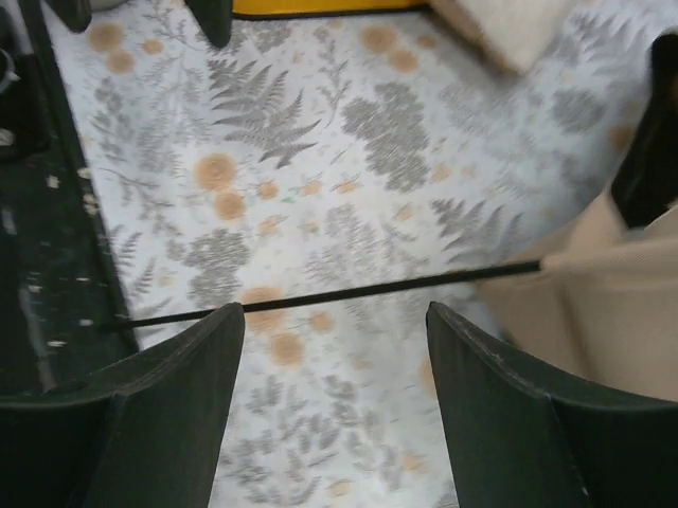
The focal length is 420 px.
Estimate the distance between the camera and the spot at (x=402, y=255). (Unit: millimeters) A rough figure will do. 390 mm
Estimate the distance between the camera and the spot at (x=129, y=140). (Unit: millimeters) A rough figure will do. 420 mm
Estimate the distance between the camera and the spot at (x=577, y=95). (Unit: millimeters) A rough figure will do. 449 mm
Estimate the distance between the camera and the spot at (x=452, y=199). (Unit: millimeters) A rough figure will do. 409 mm
Estimate the distance between the camera and the spot at (x=106, y=465). (Unit: millimeters) A rough figure will do. 63 mm
